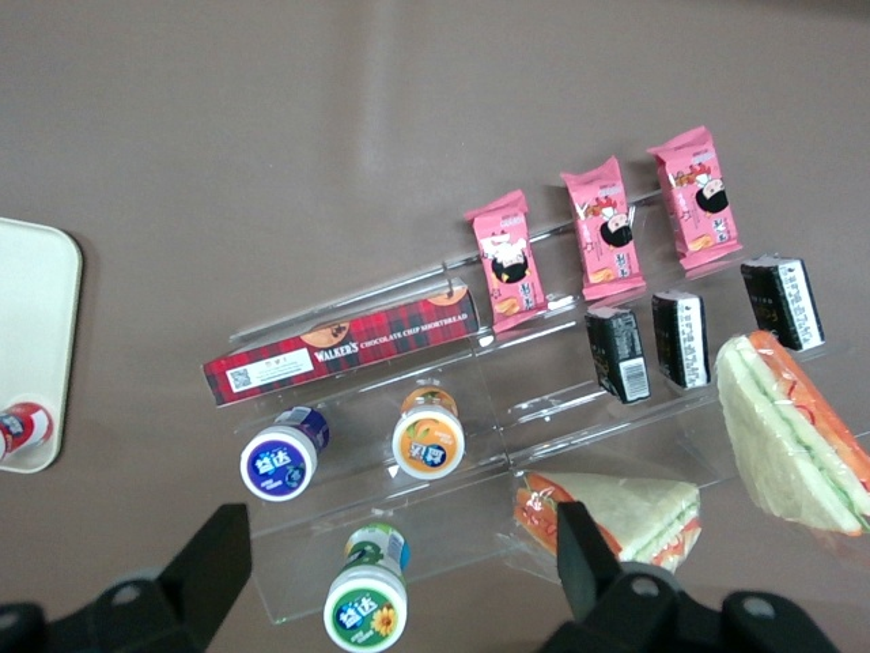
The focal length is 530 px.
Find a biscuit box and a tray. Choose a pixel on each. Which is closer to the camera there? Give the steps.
Biscuit box: at (347, 353), depth ≈ 44.5 cm
Tray: at (30, 320), depth ≈ 54.7 cm
Comparison: 44.5 < 54.7
Closer: biscuit box
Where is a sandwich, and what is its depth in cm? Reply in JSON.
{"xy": [791, 434], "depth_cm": 35.2}
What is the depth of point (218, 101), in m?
0.529
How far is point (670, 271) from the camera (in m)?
0.549
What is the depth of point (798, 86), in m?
0.532
